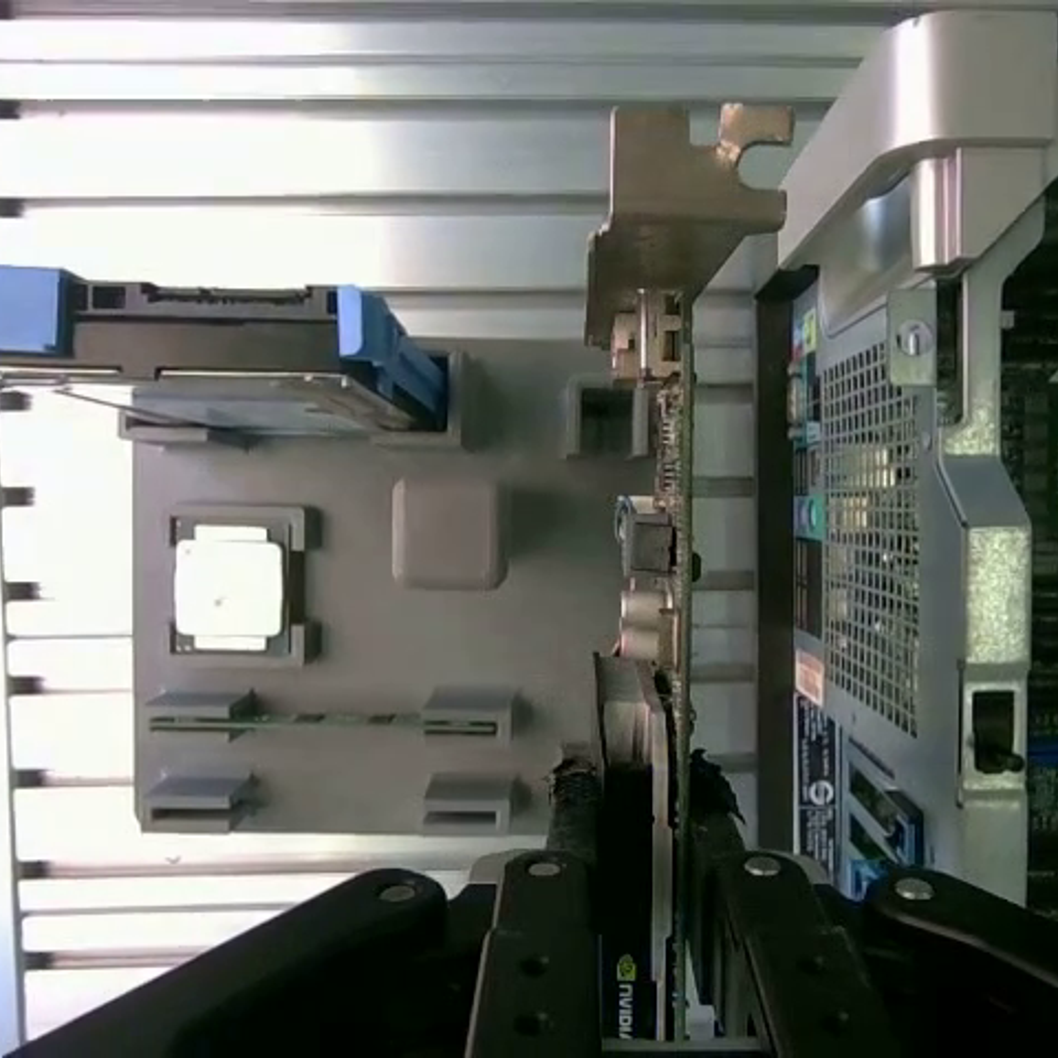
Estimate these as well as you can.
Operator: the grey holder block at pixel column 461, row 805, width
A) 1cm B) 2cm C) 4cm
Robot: C
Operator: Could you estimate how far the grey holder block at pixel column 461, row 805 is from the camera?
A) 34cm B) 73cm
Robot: A
